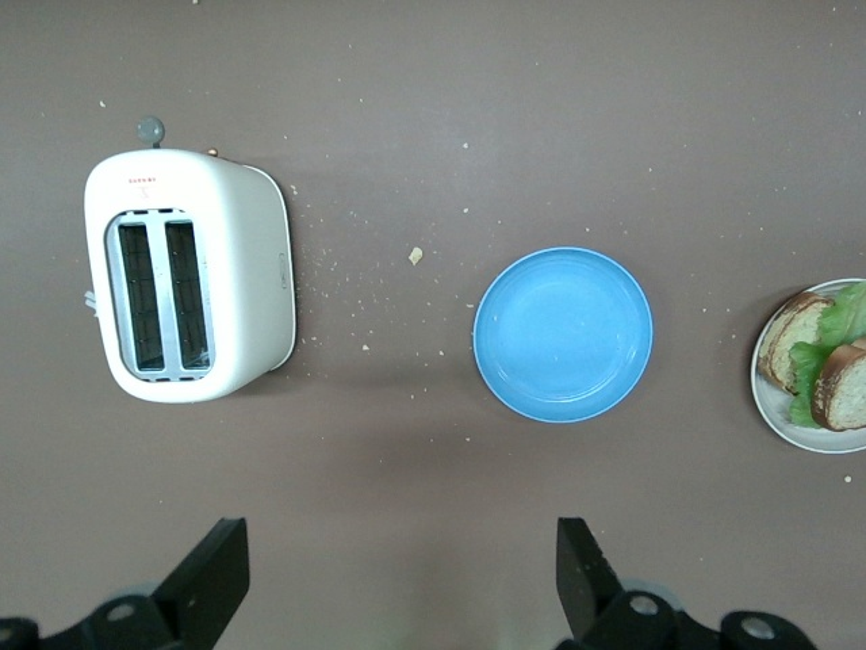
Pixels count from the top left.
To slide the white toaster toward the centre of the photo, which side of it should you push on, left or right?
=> left
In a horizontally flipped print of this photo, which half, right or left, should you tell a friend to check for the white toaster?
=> right
